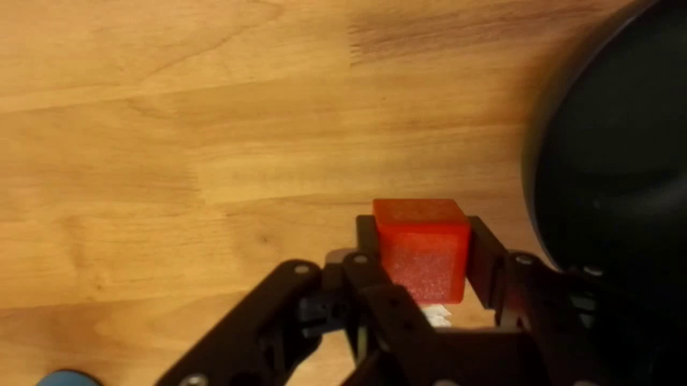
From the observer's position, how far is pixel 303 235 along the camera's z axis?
281 millimetres

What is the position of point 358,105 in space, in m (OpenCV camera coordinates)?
(0.008, -0.055, 0.238)

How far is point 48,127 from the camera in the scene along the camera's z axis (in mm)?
253

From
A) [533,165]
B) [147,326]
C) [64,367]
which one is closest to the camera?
[533,165]

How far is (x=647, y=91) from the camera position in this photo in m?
0.223

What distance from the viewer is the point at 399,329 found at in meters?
0.087

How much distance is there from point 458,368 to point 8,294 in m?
0.382

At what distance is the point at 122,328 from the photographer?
0.328 metres

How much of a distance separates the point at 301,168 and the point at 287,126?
0.095 ft

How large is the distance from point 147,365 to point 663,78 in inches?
16.97

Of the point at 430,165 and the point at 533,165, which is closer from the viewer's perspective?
the point at 533,165

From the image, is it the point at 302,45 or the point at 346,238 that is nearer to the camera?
the point at 302,45

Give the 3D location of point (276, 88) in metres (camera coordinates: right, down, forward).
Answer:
(-0.041, -0.064, 0.236)

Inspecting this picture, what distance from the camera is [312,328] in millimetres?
118

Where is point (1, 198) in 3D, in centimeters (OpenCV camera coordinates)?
(-24.2, 0.2, 27.8)

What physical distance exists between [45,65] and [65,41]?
22 mm

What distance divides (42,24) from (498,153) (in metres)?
0.280

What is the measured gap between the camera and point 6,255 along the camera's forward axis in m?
0.300

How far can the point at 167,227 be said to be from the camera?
283 millimetres

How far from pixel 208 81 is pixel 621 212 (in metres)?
0.272

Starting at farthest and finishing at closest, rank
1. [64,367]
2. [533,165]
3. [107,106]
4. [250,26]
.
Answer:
[64,367]
[107,106]
[250,26]
[533,165]

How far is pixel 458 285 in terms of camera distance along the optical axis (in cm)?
15.5
